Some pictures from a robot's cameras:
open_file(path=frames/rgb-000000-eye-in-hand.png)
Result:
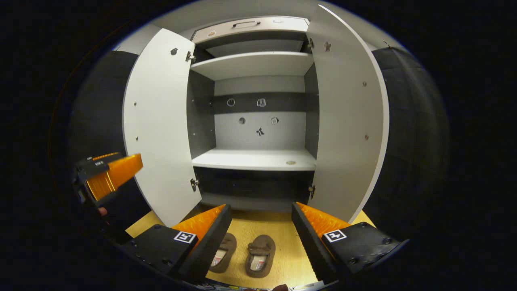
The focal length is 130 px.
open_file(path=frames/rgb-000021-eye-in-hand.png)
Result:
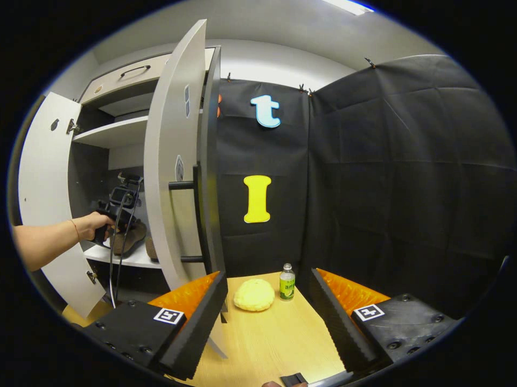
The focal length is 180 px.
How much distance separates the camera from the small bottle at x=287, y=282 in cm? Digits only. 65.4
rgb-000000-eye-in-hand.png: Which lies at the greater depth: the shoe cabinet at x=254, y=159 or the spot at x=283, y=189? spot at x=283, y=189
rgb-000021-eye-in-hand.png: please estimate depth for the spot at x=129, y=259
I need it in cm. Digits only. 38.8
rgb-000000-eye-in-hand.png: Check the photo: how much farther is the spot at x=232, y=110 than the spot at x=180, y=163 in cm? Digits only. 28.5
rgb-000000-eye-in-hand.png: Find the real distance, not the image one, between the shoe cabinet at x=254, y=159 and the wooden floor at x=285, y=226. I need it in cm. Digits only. 36.5
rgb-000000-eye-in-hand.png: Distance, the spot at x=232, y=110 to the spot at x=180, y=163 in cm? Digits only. 42.9
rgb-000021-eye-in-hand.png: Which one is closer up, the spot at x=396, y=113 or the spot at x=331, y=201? spot at x=396, y=113
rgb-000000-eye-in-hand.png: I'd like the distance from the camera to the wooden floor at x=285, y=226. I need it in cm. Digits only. 46.6
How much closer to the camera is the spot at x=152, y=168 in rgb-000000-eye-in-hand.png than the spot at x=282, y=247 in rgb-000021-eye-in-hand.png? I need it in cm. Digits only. 97.2
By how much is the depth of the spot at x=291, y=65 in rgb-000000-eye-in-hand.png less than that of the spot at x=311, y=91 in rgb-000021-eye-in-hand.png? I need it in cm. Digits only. 76.6
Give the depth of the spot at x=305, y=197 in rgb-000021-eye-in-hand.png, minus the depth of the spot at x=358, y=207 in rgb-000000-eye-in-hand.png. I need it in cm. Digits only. 109.6
